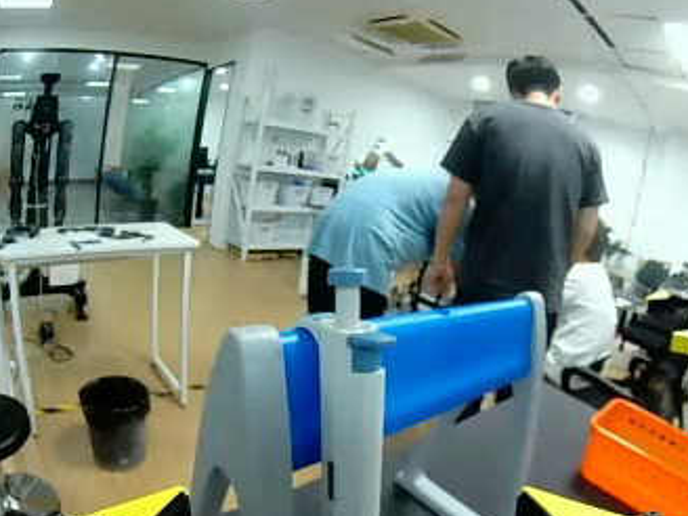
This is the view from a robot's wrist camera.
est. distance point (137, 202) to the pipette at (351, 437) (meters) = 5.87
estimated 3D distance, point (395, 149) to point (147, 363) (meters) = 4.39
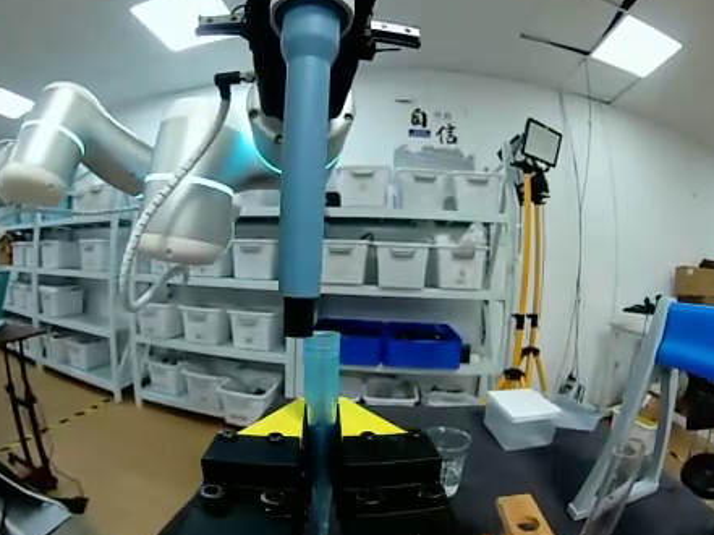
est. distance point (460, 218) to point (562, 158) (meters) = 1.33
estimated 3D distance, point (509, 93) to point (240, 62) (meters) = 2.15
